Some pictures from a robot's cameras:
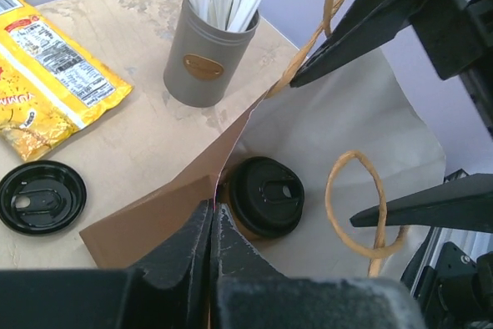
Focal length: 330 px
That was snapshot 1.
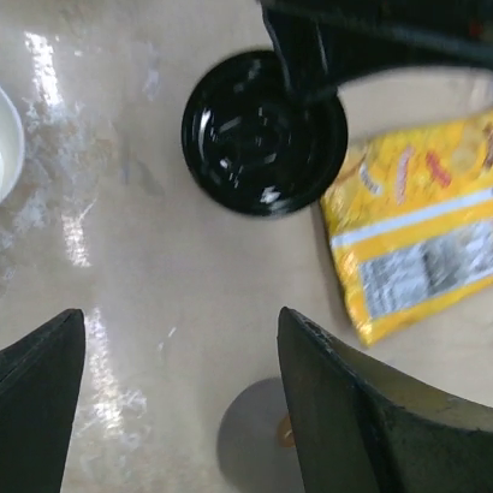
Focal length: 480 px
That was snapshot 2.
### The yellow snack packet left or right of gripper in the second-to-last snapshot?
left

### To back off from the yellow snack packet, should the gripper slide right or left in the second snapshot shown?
left

